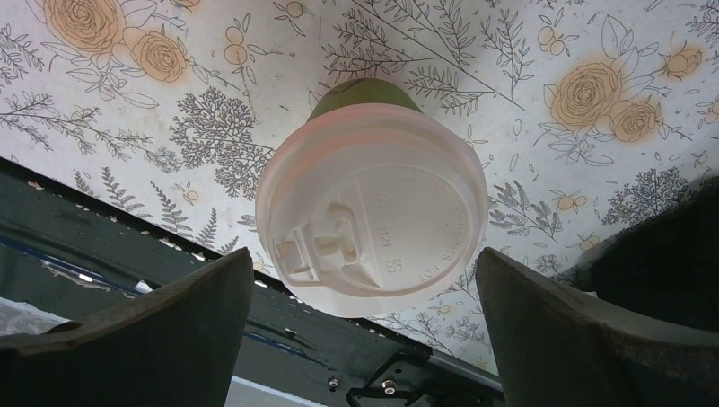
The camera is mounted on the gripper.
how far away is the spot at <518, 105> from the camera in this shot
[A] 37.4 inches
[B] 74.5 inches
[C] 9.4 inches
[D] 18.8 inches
C
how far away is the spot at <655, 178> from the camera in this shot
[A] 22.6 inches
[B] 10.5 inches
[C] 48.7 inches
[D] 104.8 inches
B
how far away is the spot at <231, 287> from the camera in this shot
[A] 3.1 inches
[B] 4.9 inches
B
